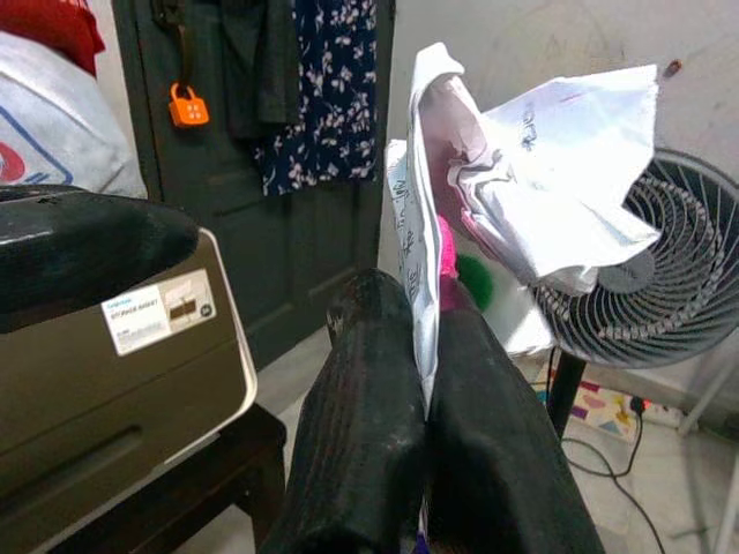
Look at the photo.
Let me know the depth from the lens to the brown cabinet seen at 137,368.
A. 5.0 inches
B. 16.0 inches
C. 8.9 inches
B.
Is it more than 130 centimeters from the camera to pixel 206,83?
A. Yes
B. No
B.
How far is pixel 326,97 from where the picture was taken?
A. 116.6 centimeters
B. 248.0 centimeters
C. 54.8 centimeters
A.
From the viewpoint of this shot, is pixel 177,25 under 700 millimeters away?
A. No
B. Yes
A.
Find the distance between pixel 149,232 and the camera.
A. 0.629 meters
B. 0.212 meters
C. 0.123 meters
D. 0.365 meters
C.
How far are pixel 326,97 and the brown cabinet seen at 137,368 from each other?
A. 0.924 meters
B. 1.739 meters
A.
